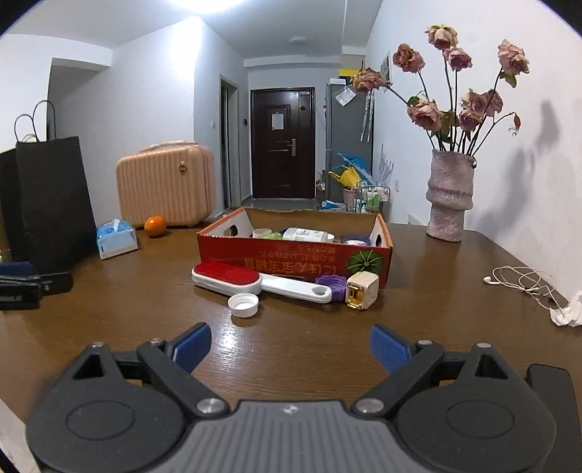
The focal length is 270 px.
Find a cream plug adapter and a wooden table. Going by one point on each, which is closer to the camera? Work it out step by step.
Cream plug adapter: at (362, 294), depth ≈ 36.0 cm
Wooden table: at (437, 327), depth ≈ 32.2 cm
Compare the depths: 32.2 < 36.0
Answer: wooden table
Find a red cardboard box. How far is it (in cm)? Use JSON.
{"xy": [291, 261], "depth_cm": 43.6}
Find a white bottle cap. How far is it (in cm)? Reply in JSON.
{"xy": [243, 305], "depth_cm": 35.8}
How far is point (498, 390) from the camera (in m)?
0.056
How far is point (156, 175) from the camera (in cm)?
68.5
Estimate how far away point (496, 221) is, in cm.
66.0
